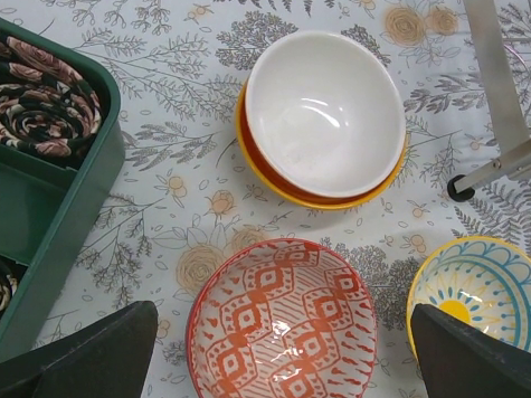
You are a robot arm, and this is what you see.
[INFO] the white bowl located at (324, 107) left or right of hand: Right
[INFO] jaw tips to the white bowl located at (324, 107) forward along the approach axis: 225 millimeters
[INFO] the red-patterned bowl located at (282, 322) approach depth from the jaw tips: 75 millimeters
[INFO] the red-patterned bowl located at (282, 322) lateral offset relative to the gripper: Left: 3 millimeters
[INFO] gripper tip distance to the yellow-rimmed bowl located at (479, 278): 257 millimeters
